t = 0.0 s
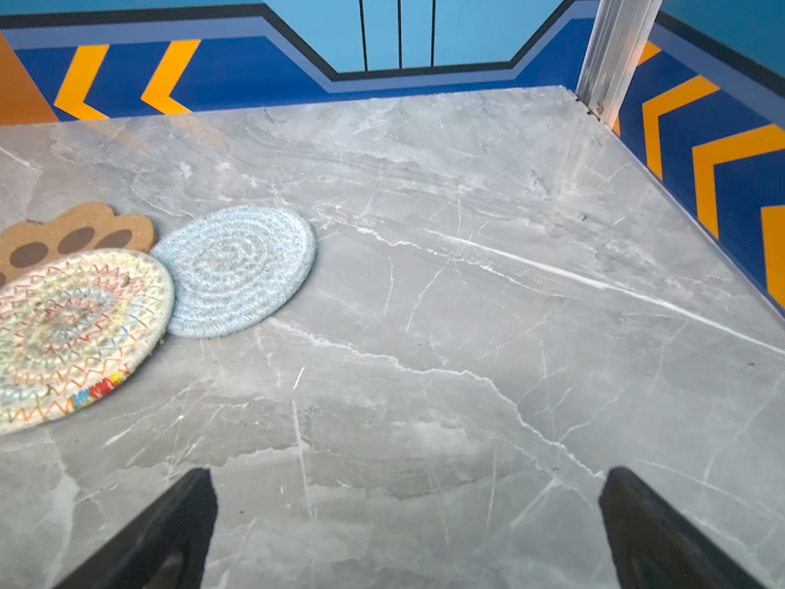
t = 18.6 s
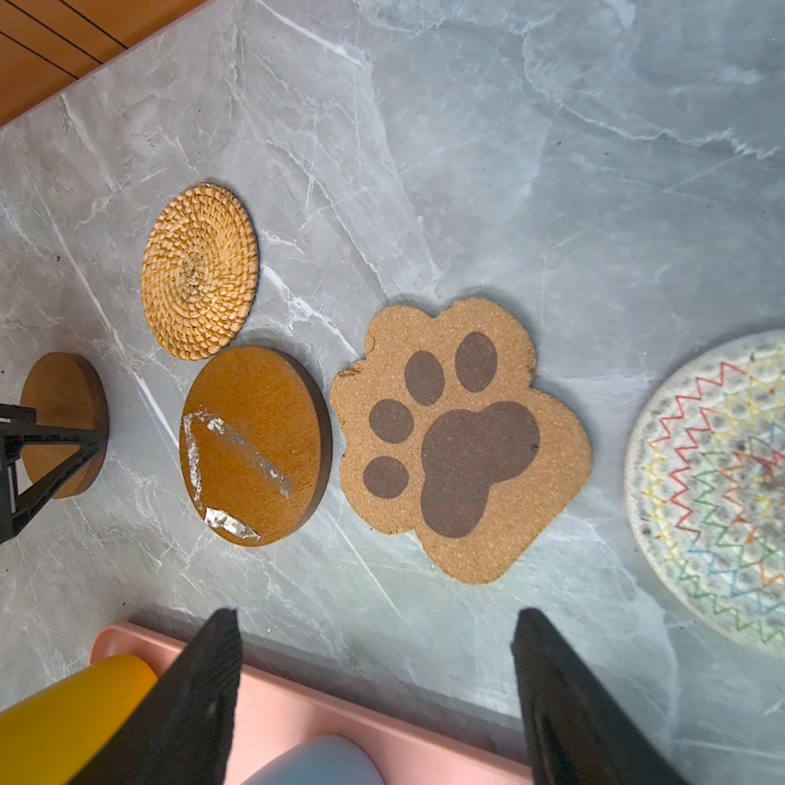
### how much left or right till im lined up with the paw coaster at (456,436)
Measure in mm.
right 35 millimetres

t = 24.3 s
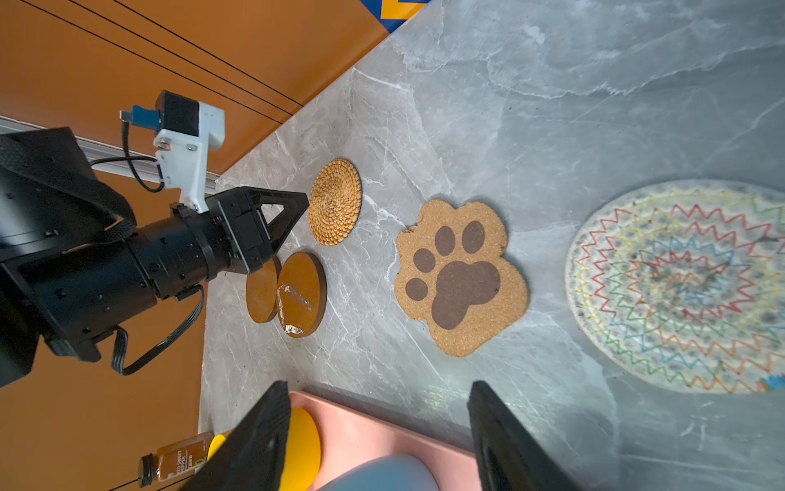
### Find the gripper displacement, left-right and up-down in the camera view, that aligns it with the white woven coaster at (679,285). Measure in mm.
right 160 millimetres, up 0 millimetres

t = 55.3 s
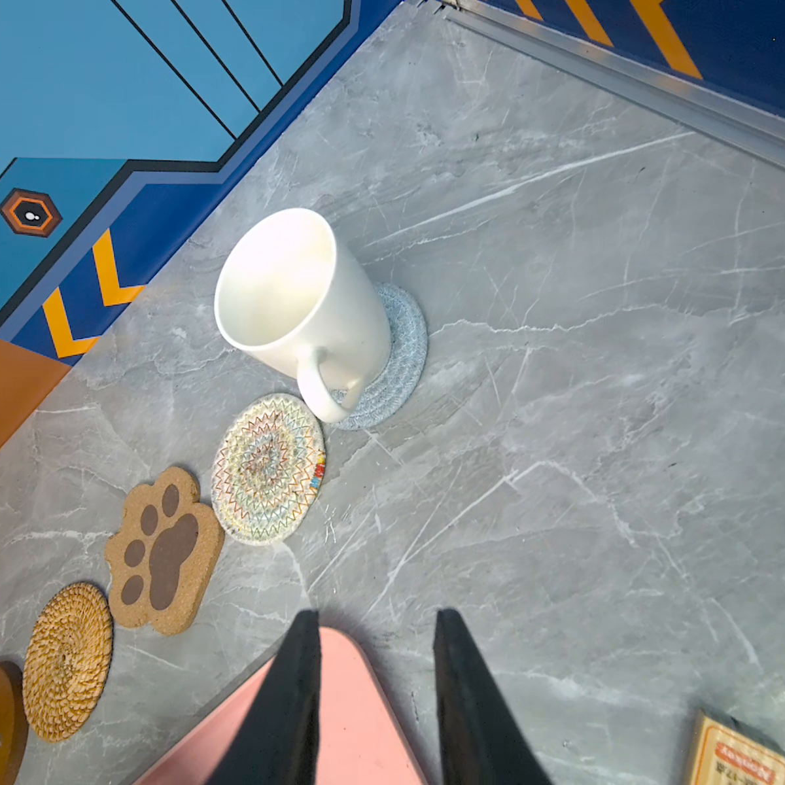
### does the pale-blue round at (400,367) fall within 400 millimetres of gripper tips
yes

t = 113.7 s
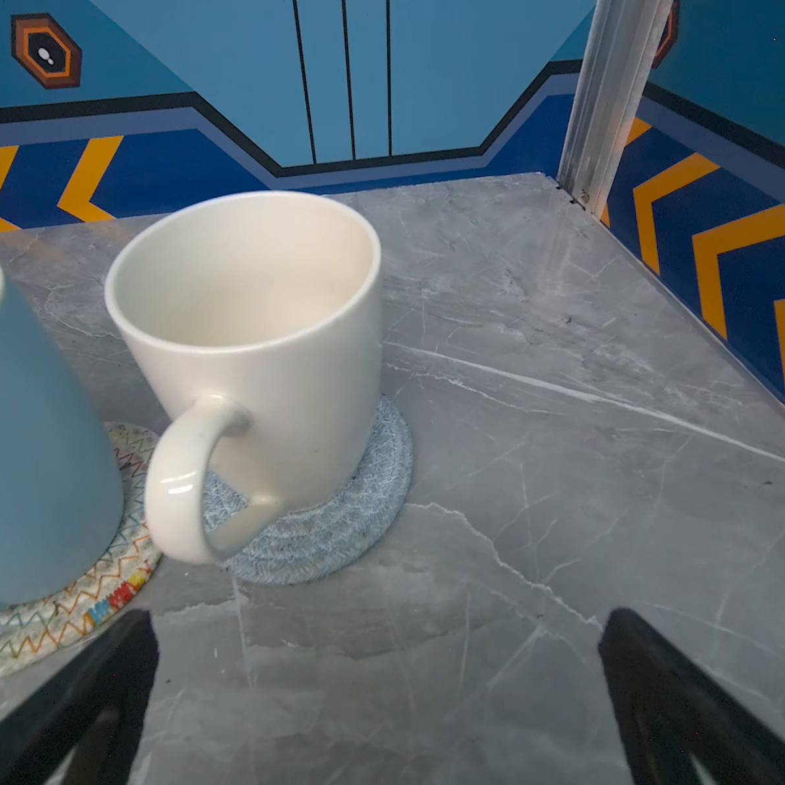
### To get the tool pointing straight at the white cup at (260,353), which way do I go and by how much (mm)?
left 29 millimetres, up 43 millimetres

